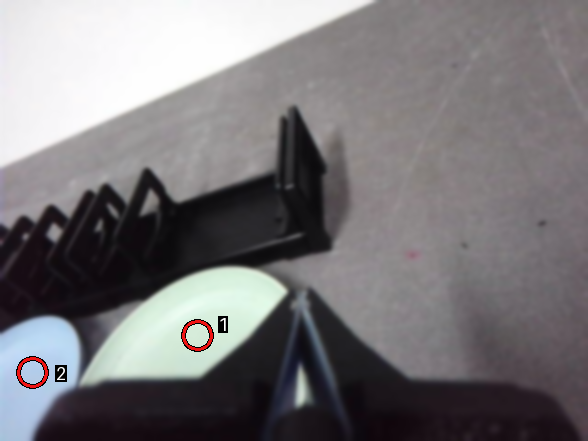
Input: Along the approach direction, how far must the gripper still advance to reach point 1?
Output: 17.9 cm
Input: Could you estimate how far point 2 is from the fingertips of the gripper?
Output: 40.0 cm
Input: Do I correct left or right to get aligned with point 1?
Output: left
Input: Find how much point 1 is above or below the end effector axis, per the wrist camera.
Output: 14.9 cm down
